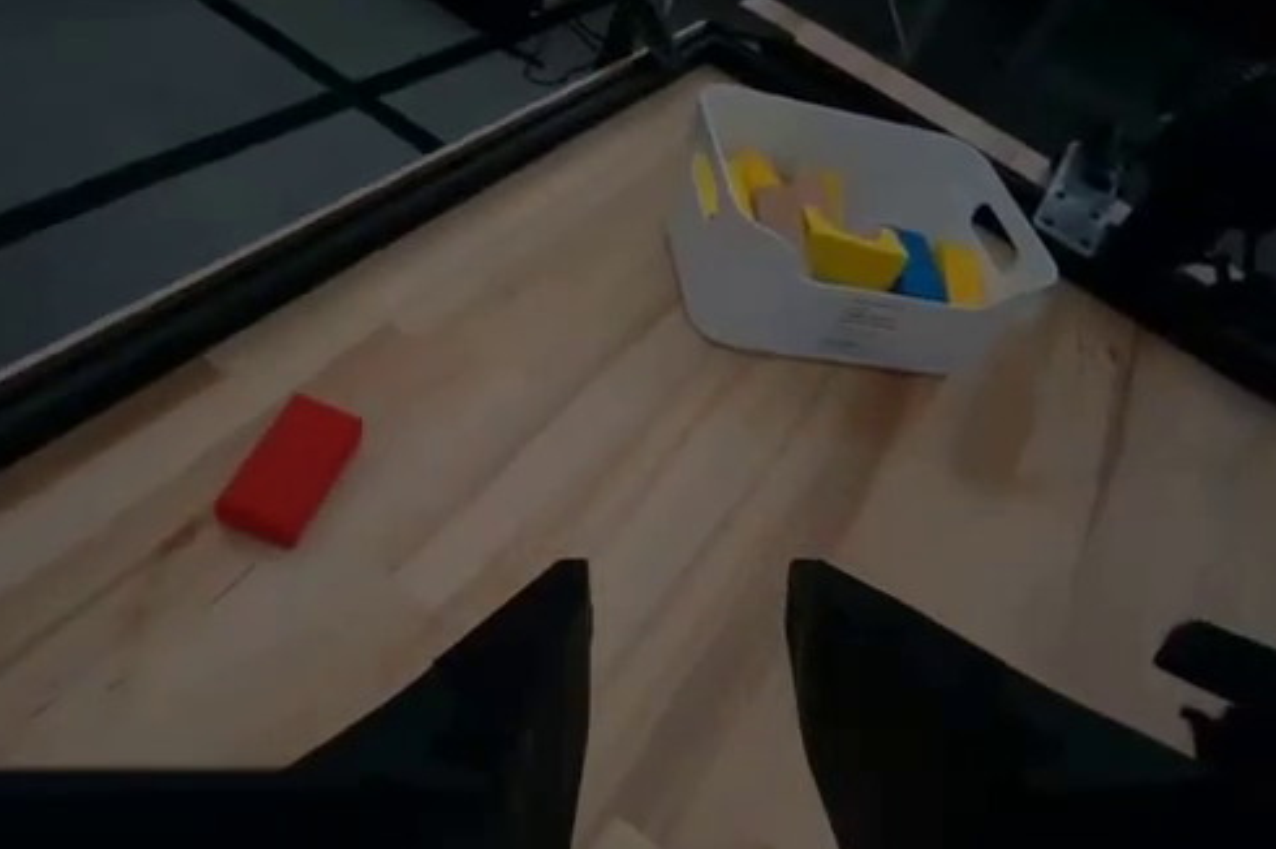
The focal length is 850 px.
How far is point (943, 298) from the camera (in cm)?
47.3
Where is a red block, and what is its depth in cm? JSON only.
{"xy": [282, 483], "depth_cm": 32.2}
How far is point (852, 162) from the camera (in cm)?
52.0
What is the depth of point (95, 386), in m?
0.327
